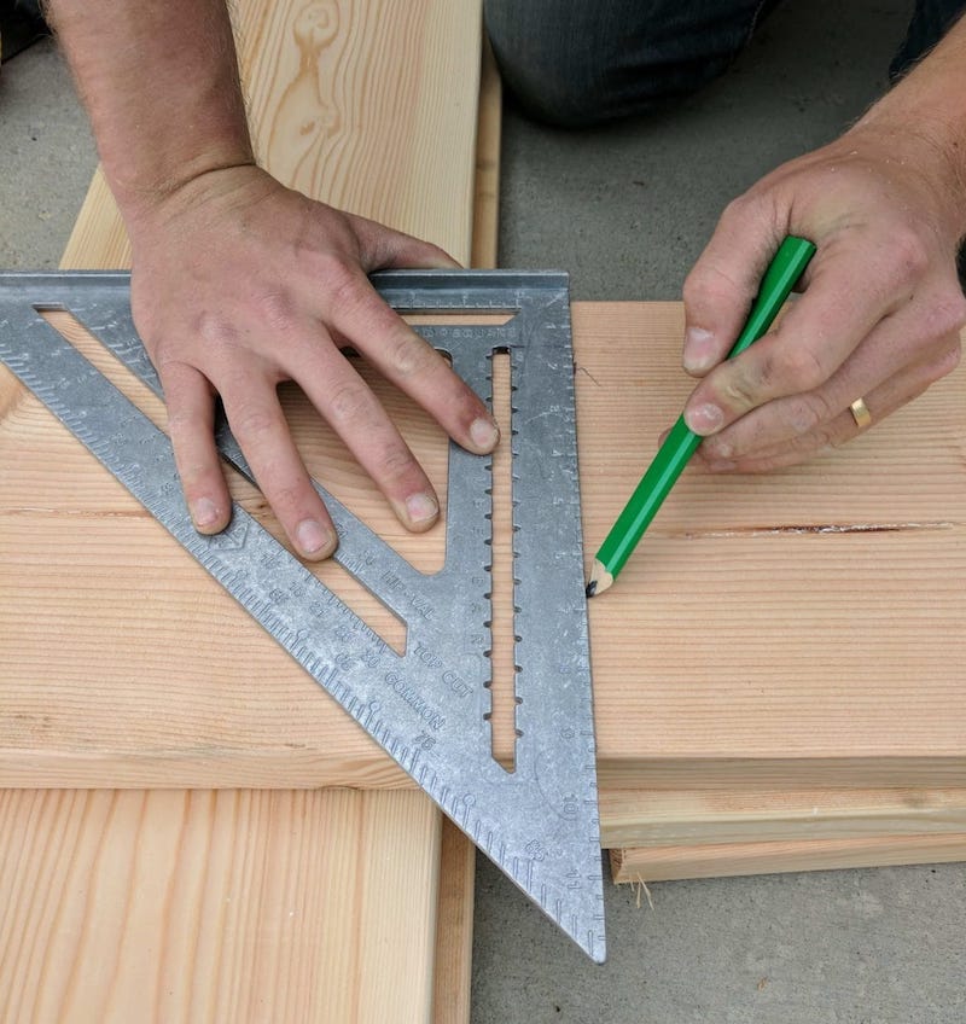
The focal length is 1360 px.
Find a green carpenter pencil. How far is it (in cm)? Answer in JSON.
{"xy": [681, 431], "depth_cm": 56.2}
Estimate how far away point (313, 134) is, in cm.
83.5
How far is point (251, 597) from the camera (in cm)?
56.0
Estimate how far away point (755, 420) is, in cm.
55.9
